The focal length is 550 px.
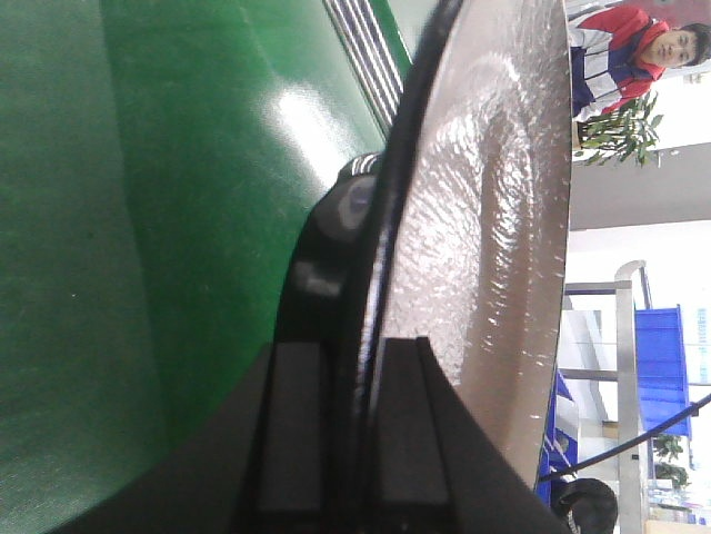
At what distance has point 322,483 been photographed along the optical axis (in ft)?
0.253

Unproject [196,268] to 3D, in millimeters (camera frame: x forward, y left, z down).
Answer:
(335, 90, 15)

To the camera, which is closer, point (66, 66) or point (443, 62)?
point (443, 62)

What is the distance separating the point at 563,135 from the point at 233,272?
218 mm

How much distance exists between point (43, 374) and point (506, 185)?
0.712 feet

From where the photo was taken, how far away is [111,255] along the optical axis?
29.0 centimetres

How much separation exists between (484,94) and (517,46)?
0.065ft

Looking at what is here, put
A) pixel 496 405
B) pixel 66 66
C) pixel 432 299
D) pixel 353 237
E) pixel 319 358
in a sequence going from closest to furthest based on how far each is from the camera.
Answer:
1. pixel 319 358
2. pixel 353 237
3. pixel 432 299
4. pixel 496 405
5. pixel 66 66

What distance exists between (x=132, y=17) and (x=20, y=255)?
0.562 ft

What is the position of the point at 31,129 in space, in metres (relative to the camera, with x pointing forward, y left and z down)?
(0.267, 0.151, -0.056)

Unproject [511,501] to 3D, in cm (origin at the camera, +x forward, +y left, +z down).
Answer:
(7.0, -2.1, 3.3)

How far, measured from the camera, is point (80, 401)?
0.856 ft

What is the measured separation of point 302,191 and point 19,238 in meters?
0.232

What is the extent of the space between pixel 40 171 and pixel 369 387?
0.240 m

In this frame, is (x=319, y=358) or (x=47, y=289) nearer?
(x=319, y=358)

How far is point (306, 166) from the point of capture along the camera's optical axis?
0.462m

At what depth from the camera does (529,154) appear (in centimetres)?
22.4

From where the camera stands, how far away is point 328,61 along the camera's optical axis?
544 millimetres

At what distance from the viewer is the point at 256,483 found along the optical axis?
0.074 m

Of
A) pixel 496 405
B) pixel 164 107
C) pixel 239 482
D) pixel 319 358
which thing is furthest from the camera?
pixel 164 107

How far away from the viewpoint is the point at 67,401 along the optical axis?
256mm

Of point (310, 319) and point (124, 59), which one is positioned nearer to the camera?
point (310, 319)

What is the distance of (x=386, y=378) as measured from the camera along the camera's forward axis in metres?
0.094
